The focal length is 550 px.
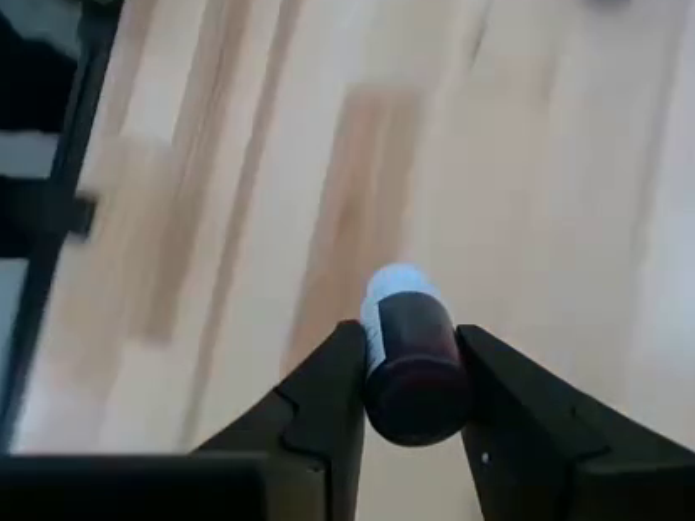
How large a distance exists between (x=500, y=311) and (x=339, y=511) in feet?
0.533

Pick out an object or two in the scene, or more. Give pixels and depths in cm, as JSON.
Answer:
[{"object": "dark capsule", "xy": [411, 365], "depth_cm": 8.3}]

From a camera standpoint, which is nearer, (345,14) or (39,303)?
(345,14)

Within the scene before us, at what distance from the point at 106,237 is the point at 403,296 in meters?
0.229

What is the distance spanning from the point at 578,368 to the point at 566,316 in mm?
20

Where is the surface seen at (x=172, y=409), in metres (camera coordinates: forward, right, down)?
(0.263, -0.083, 0.071)

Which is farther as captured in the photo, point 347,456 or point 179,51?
point 179,51

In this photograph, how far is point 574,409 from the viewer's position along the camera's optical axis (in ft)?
0.228

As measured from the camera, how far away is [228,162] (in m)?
0.269

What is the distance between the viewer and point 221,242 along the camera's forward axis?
0.868 feet

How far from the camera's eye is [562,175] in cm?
21.6

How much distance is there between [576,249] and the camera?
0.211 m

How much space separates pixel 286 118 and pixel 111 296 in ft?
0.419

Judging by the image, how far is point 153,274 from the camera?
10.83 inches

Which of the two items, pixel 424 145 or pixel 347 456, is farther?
pixel 424 145

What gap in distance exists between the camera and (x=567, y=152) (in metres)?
0.216

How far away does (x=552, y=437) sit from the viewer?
0.063 m

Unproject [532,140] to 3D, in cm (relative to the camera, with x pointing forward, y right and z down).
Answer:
(22.2, 7.6, -4.9)
